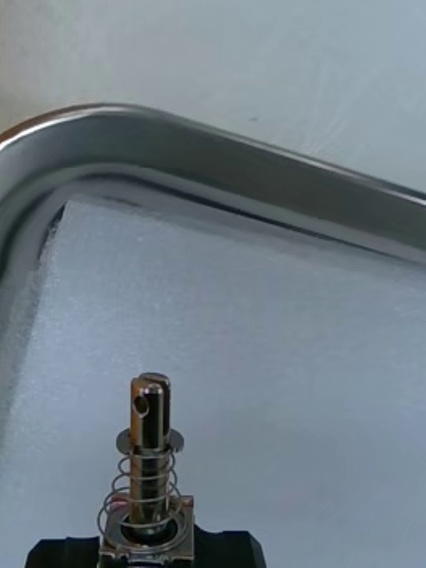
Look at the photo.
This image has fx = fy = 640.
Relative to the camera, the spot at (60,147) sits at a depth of 12.2 centimeters.
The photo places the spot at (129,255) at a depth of 16.0 centimeters.
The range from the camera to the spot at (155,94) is 15.3 centimeters.
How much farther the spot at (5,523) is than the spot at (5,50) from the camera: 3.2 centimeters.
